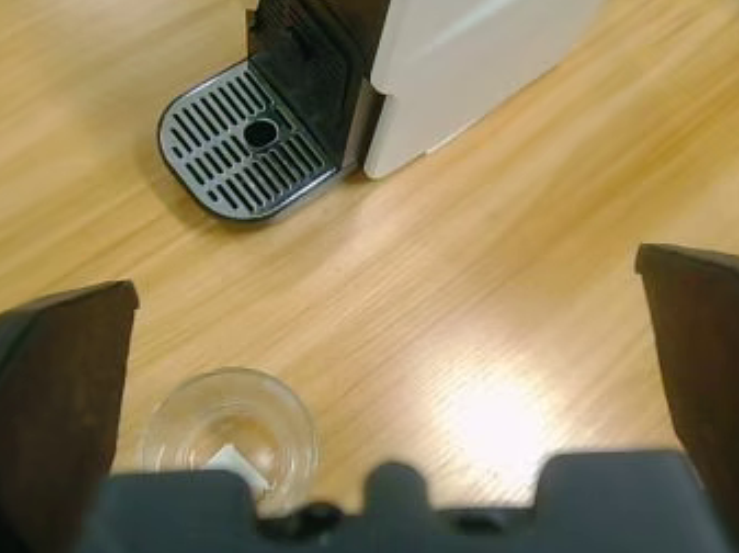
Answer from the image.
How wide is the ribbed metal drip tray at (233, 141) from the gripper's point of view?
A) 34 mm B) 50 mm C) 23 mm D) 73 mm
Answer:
D
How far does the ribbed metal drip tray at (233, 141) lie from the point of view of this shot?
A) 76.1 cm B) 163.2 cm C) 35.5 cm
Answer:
C
